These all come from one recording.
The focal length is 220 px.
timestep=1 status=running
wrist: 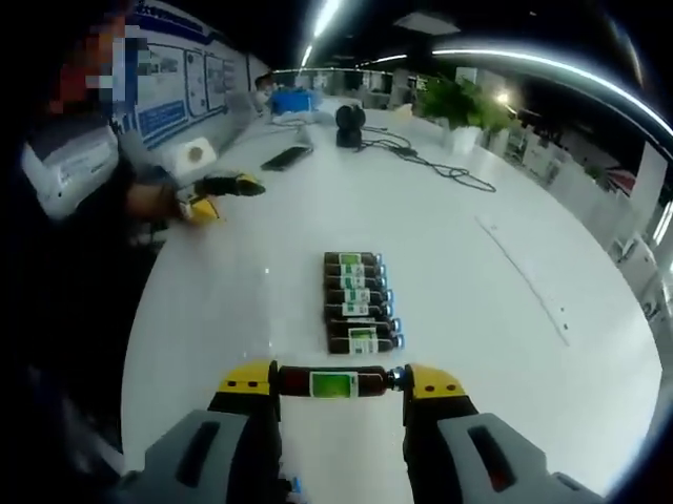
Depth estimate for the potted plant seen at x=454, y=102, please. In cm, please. The potted plant seen at x=454, y=102 sits about 58 centimeters away.
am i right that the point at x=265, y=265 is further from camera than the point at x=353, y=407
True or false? true
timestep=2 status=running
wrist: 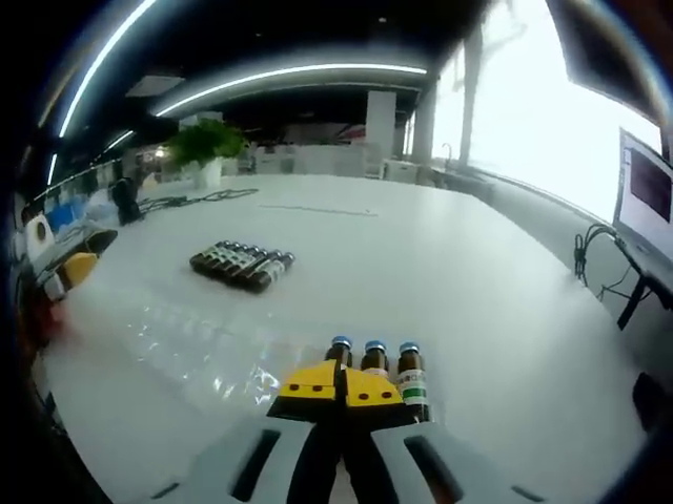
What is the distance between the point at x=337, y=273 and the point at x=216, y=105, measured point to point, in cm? About 556 centimeters apart.
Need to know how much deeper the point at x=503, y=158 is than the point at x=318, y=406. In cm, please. By about 122 centimeters.
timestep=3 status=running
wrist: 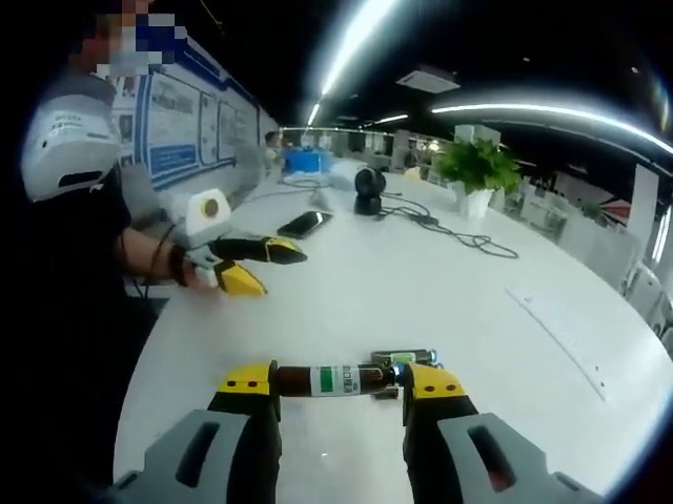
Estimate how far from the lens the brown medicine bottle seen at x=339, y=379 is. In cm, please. Its depth is about 10 centimeters.
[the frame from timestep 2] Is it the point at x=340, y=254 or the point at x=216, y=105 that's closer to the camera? I'd say the point at x=340, y=254.
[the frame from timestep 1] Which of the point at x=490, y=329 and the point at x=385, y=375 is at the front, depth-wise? Closer: the point at x=385, y=375
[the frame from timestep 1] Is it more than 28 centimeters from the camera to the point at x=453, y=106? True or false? true
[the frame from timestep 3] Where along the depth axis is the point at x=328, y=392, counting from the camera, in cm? Around 9 centimeters.
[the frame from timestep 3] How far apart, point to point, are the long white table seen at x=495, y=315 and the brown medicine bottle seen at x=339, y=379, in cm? Just about 29 centimeters.
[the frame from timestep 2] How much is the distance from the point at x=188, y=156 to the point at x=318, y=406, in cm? Approximately 101 centimeters.
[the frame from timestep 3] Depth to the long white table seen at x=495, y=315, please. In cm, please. It's 28 centimeters away.
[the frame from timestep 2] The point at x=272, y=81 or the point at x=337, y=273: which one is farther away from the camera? The more distant is the point at x=272, y=81.
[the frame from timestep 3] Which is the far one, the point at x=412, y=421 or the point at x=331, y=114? The point at x=331, y=114 sits farther back.
